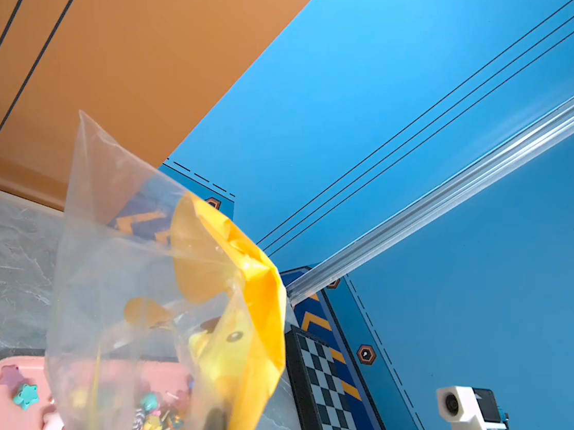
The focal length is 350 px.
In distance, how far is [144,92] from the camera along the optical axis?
1.384 feet

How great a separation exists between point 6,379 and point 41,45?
0.33 metres

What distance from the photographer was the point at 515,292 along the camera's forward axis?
2.493ft

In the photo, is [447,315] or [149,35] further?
[447,315]

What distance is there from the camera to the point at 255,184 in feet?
2.08

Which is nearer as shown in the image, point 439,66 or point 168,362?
point 168,362

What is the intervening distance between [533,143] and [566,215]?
0.15m

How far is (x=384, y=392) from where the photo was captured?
0.82m

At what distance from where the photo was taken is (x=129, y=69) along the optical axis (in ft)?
1.29

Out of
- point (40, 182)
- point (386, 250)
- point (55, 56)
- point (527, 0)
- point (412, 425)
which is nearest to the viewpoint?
point (55, 56)

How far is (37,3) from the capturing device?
311mm

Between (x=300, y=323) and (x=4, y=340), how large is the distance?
0.77 meters

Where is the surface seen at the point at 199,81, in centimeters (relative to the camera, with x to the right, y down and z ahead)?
(-11.6, -16.2, 44.1)

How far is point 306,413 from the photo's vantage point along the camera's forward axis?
0.68 metres

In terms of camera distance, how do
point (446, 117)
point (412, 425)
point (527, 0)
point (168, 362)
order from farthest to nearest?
point (412, 425)
point (446, 117)
point (527, 0)
point (168, 362)

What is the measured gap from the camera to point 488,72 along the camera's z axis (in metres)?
0.64

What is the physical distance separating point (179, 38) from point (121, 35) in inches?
2.53

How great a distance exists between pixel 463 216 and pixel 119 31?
776mm

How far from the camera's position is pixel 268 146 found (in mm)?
577

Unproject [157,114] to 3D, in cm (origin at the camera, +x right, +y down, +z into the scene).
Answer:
(-17.7, -12.7, 44.9)

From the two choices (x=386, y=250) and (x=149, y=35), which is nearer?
(x=149, y=35)

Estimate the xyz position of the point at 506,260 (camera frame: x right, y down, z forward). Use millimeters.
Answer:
(433, 88, 785)

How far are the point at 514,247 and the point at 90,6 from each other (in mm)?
833
